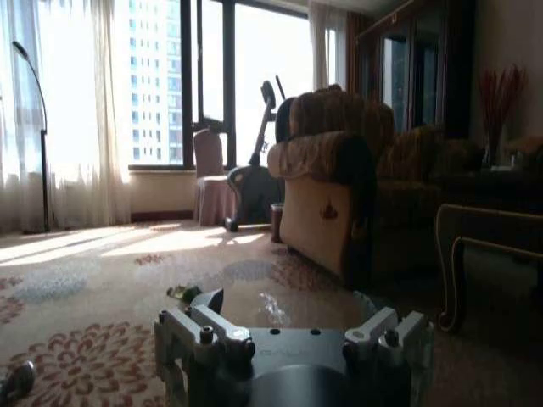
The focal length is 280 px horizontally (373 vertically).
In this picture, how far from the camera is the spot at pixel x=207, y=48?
3.70 m.
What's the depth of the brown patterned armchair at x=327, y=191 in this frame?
1.68 m.
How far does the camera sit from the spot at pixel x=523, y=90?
2.59 m.
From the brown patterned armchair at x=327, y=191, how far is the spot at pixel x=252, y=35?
That's roughly 2.94 m.
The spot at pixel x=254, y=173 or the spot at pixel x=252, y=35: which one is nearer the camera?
The spot at pixel x=254, y=173 is the nearer one.
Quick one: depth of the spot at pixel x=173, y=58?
The depth is 3.55 m.
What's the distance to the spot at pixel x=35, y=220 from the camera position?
I'd say 2.91 m.
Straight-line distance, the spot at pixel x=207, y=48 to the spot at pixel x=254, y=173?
Roughly 1.62 m in a straight line.
